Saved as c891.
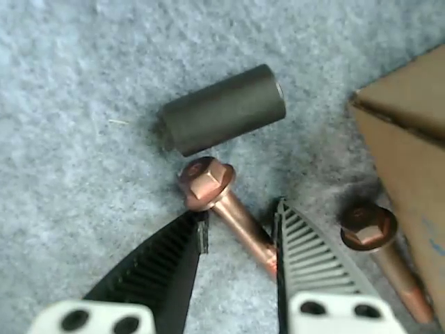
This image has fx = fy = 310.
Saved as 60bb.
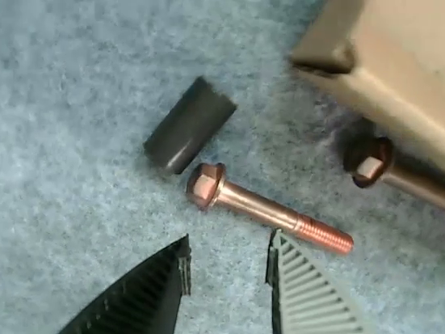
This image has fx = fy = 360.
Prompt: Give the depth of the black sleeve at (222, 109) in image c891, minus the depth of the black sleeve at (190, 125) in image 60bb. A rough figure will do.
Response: -0.04 m

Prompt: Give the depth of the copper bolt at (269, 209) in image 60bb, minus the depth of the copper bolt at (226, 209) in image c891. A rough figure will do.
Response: 0.04 m

